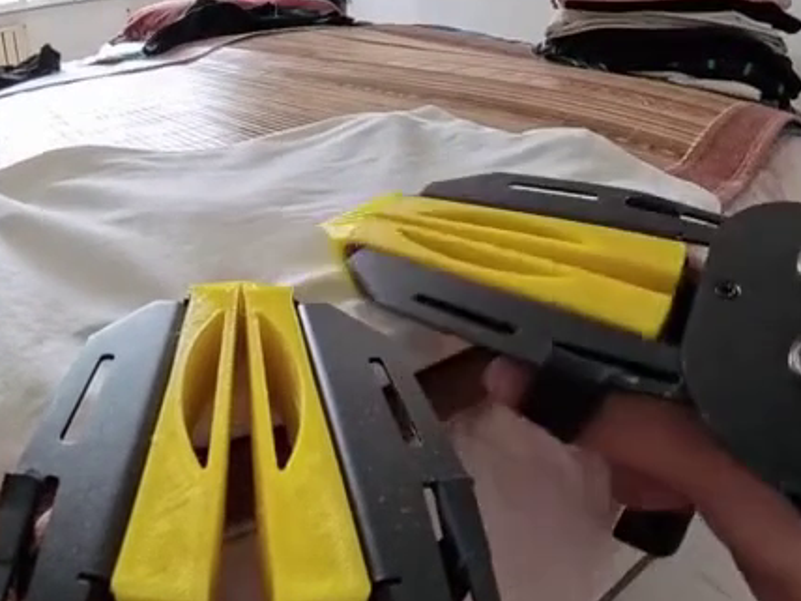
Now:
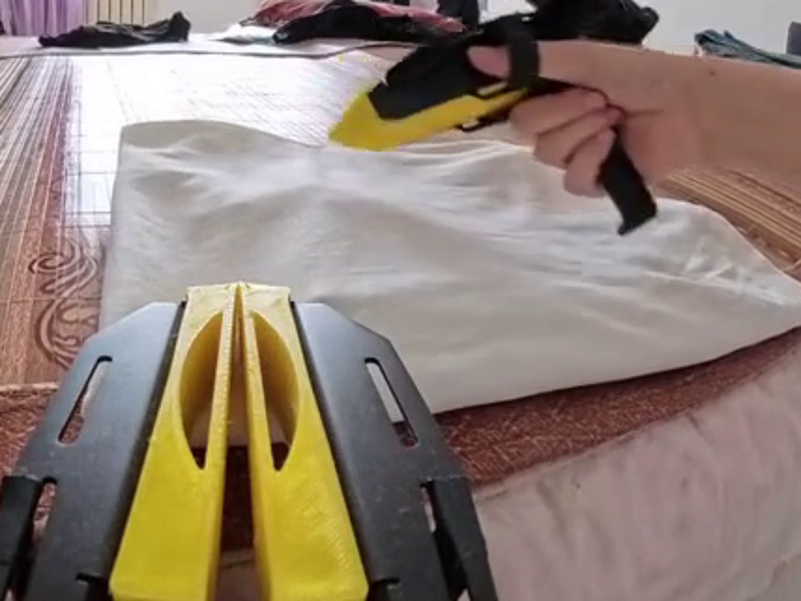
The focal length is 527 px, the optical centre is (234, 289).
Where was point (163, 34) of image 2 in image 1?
[34, 70]
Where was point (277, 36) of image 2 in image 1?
[147, 49]
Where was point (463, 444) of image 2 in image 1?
hidden
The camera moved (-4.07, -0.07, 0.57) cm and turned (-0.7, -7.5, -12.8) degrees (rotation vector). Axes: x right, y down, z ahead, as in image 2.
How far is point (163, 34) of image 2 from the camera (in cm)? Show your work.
In image 1: (34, 70)
Lens distortion: too large to triangulate
Depth ≈ 202.2 cm
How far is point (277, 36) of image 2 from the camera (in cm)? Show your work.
In image 1: (147, 49)
Lens distortion: too large to triangulate
Depth ≈ 199.5 cm
